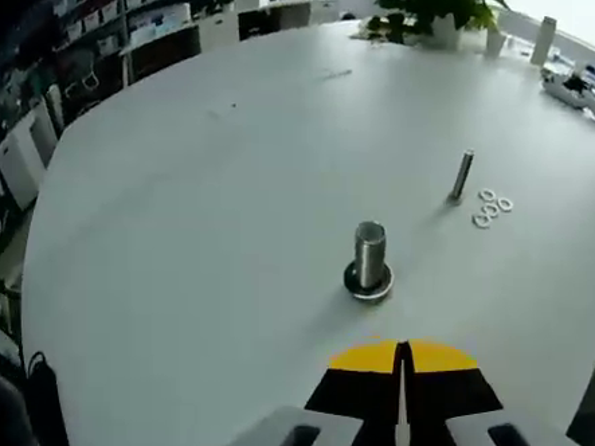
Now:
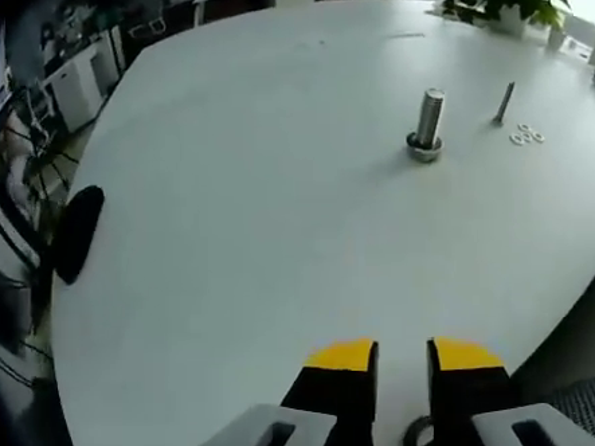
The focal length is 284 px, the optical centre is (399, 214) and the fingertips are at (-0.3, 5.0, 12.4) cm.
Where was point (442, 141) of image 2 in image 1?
[390, 271]
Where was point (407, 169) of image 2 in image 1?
[353, 319]
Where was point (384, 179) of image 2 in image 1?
[328, 337]
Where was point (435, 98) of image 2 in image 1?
[375, 243]
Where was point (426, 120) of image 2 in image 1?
[365, 261]
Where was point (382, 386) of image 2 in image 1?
out of view
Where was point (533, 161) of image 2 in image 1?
[504, 245]
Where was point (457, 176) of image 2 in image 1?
[416, 306]
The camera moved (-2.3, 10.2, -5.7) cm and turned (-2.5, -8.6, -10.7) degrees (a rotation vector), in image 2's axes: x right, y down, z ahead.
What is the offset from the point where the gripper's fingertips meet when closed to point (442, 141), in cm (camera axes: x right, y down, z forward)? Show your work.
Same point in image 1: (390, 271)
Lens distortion: small
Corrected for the turn = (390, 271) rotated by (2.5, 8.6, 10.7) degrees = (423, 260)
Disparity in y = 260 - 141 = 119 px
Pixels from centre = 260 - 214 = 46 px
Depth = (focal length * move down - pixels from centre * move ahead) / disparity = (284 * 10.2 - 46 * (-5.7)) / 119 = (2896.8 - (-262.2)) / 119 = 3159 / 119 = 26.5 cm
Right of the camera: about 4.1 cm
Down from the camera: about -7.0 cm
Offset = (right, down, depth) - fingertips = (4.1, -7.0, 26.5) - (-0.3, 5.0, 12.4) = (4.4, -12.0, 14.1) cm
Would the fingertips close on that exact spot? no
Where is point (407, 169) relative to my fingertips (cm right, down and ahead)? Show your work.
Same point in image 1: (353, 319)
Lens distortion: small
Corrected for the turn = (353, 319) rotated by (2.5, 8.6, 10.7) degrees = (379, 297)
Disparity in y = 297 - 169 = 128 px
Pixels from centre = 297 - 214 = 83 px
Depth = (focal length * move down - pixels from centre * move ahead) / disparity = (284 * 10.2 - 83 * (-5.7)) / 128 = (2896.8 - (-473.1)) / 128 = 3369.9 / 128 = 26.3 cm
Right of the camera = (x - centre x) * depth / focal length = (407 - 399) * 26.3 / 284 = 0.7 cm
Down from the camera = (y - centre y) * depth / focal length = (169 - 214) * 26.3 / 284 = -4.2 cm
Offset = (right, down, depth) - fingertips = (0.7, -4.2, 26.3) - (-0.3, 5.0, 12.4) = (1.0, -9.2, 13.9) cm
Would the fingertips close on that exact spot? no
